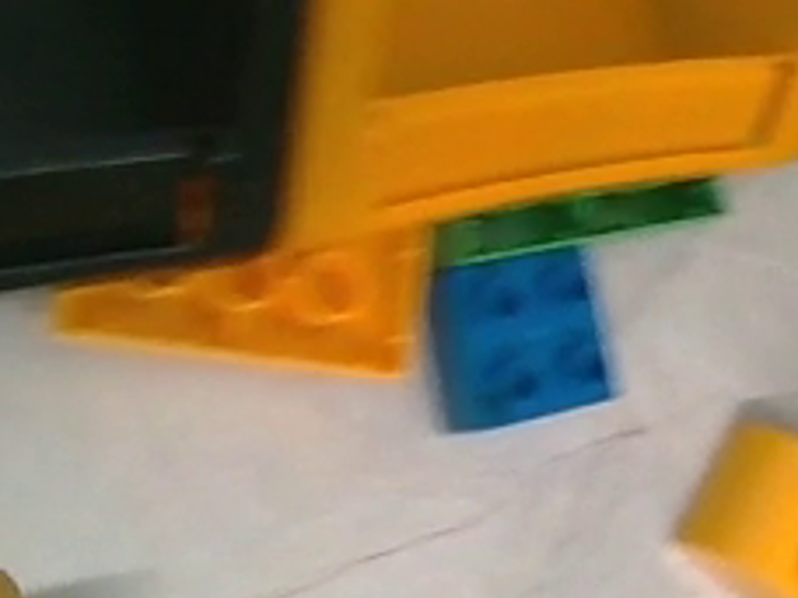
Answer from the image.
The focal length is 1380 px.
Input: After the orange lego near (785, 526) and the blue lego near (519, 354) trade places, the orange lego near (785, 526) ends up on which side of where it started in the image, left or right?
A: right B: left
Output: B
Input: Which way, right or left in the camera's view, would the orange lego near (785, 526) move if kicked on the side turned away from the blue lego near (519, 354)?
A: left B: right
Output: A
